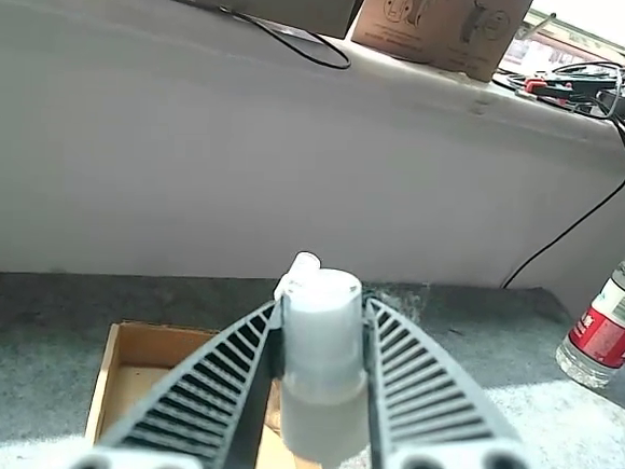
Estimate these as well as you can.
distance the white wall at (177,148) to the spot at pixel (622,165) (cm)	60.9
measured depth of the white wall at (177,148) (cm)	44.3
depth to the spot at pixel (103,303) (cm)	45.0
distance between the spot at pixel (418,283) and the spot at pixel (342,407) (cm)	56.4
point-to-point distance the spot at pixel (614,297)–the spot at pixel (515,190) (cm)	17.3
distance camera to the spot at pixel (614,297) (cm)	54.6
larger camera distance the spot at pixel (418,283) or the spot at pixel (342,407)	spot at pixel (418,283)
distance between the spot at pixel (582,308) and the spot at pixel (103,303) (cm)	78.2
